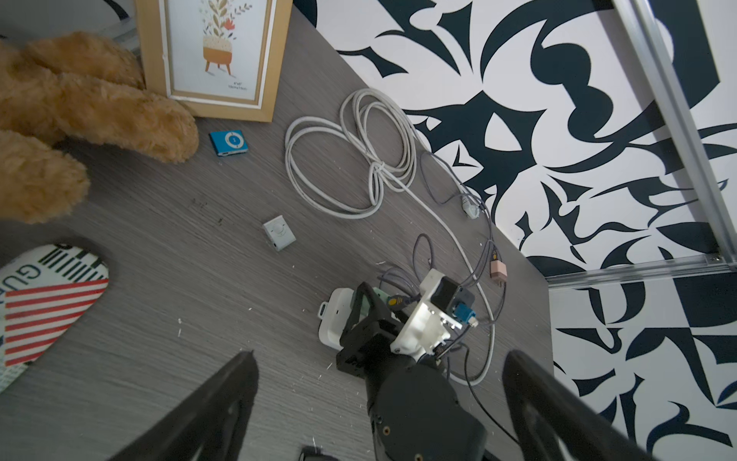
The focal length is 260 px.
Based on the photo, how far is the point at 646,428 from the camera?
2.031 feet

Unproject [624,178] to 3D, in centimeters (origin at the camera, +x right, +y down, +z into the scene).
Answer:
(58.2, -9.5, 60.0)

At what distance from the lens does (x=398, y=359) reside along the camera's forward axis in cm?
25.2

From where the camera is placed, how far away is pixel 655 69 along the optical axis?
42.3 cm

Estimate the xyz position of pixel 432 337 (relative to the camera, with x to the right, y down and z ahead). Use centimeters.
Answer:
(5.6, 10.6, 25.2)

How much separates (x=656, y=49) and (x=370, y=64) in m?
0.484

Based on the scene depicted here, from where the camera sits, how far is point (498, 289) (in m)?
0.683

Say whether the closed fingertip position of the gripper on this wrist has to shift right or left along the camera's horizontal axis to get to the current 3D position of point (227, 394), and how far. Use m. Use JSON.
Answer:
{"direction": "left", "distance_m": 0.045}

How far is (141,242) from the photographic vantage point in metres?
0.268

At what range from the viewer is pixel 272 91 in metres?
0.362

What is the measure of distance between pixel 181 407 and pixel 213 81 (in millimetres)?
363

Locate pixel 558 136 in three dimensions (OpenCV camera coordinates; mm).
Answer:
(406, -177, 571)

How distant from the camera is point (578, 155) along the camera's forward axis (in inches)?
23.17

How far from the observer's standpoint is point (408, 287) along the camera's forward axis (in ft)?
1.589

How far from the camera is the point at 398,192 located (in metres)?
0.535

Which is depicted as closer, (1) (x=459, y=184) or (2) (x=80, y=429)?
(2) (x=80, y=429)

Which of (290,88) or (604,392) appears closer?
(290,88)

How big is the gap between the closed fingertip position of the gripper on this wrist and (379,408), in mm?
91

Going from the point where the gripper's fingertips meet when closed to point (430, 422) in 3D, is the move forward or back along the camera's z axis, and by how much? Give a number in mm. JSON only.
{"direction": "forward", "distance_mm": 58}

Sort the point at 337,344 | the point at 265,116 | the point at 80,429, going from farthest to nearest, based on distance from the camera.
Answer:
the point at 265,116 > the point at 337,344 > the point at 80,429

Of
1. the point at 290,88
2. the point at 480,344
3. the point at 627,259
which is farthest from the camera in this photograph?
the point at 627,259

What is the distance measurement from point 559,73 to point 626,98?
0.135 metres

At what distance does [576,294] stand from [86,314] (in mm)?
1165

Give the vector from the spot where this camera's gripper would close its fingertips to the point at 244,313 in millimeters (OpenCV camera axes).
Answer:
(-157, 52, 213)

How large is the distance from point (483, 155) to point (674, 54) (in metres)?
0.332

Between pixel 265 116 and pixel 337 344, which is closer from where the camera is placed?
pixel 337 344

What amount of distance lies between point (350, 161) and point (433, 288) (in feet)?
0.971
